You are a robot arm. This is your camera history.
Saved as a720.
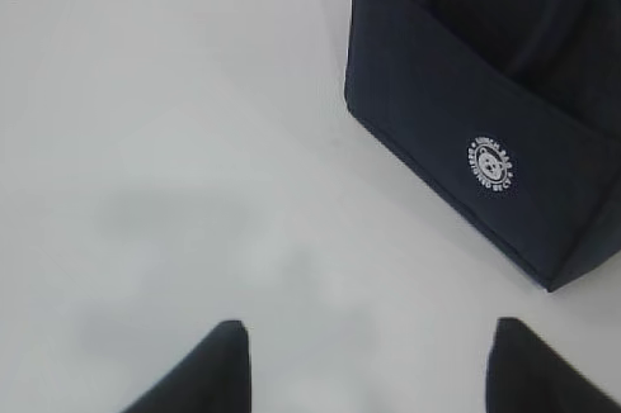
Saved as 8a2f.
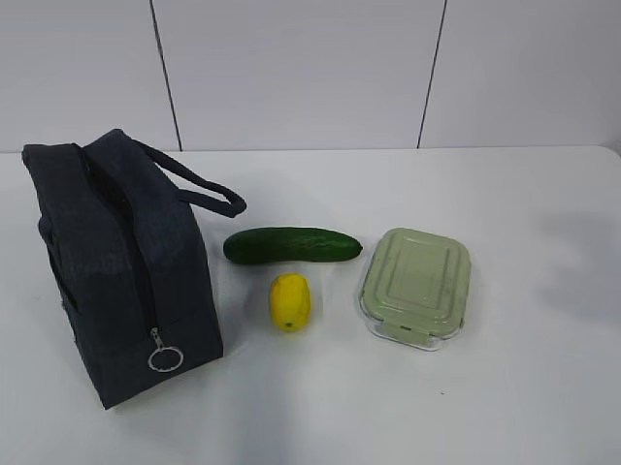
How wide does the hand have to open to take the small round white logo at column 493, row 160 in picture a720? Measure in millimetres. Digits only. 34
